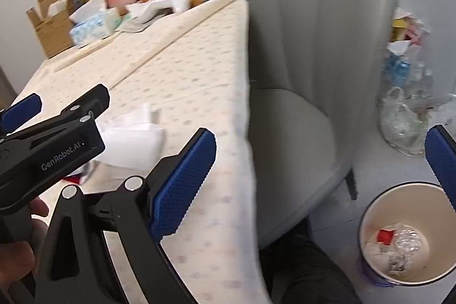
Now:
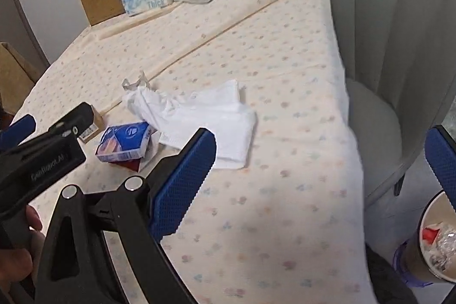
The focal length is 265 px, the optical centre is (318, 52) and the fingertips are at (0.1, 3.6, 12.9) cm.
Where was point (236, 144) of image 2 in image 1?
[144, 158]
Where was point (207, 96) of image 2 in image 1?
[129, 118]
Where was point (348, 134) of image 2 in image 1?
[239, 146]
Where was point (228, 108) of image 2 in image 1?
[141, 128]
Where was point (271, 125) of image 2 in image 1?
[175, 140]
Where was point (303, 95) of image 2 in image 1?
[204, 113]
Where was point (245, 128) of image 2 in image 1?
[152, 144]
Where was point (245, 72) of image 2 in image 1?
[162, 95]
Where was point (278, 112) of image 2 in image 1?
[182, 129]
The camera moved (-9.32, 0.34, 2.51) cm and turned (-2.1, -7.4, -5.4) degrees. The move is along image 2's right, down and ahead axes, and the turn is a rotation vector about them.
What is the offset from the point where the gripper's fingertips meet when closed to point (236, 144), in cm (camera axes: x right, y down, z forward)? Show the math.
In image 1: (144, 158)
Lens distortion: too large to triangulate
Depth ≈ 23.3 cm
Right of the camera ≈ -7.9 cm
Down from the camera ≈ 8.8 cm
Offset = (right, down, depth) − fingertips = (-7.9, 8.8, 23.3) − (0.1, 3.6, 12.9) = (-8.0, 5.2, 10.4) cm
Would closing now pinch that exact spot? no
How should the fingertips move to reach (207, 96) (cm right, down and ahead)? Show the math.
In image 1: (129, 118)
Lens distortion: too large to triangulate
Depth ≈ 29.0 cm
Right of the camera ≈ -13.2 cm
Down from the camera ≈ 5.2 cm
Offset = (right, down, depth) − fingertips = (-13.2, 5.2, 29.0) − (0.1, 3.6, 12.9) = (-13.3, 1.6, 16.1) cm
Would closing now pinch that exact spot? no
